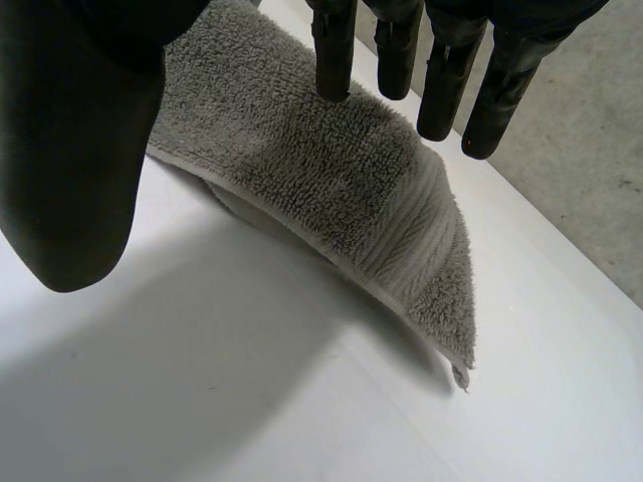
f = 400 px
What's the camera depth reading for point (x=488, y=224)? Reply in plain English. About 448 mm from the camera.
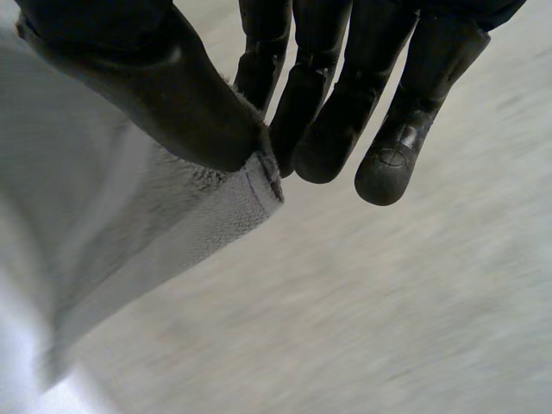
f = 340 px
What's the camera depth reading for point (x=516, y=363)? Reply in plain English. About 563 mm from the camera.
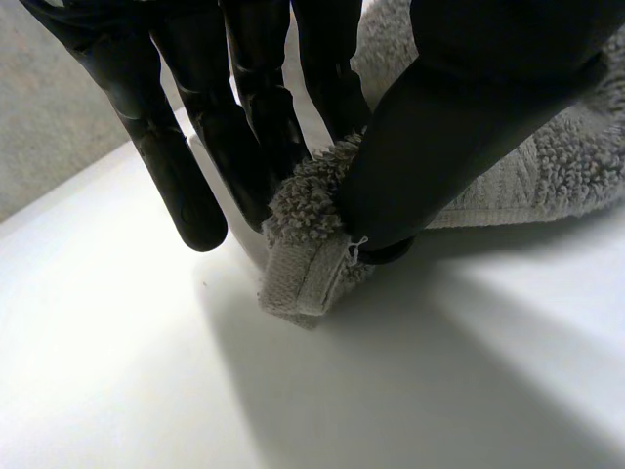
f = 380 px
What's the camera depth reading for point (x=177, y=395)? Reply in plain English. About 160 mm from the camera.
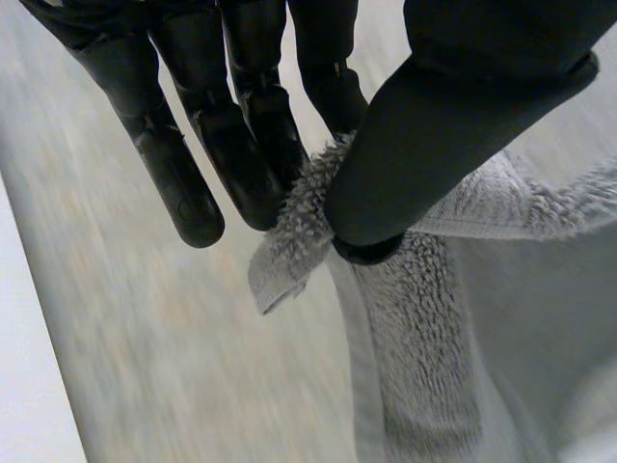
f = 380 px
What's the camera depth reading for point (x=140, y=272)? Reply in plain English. About 561 mm from the camera.
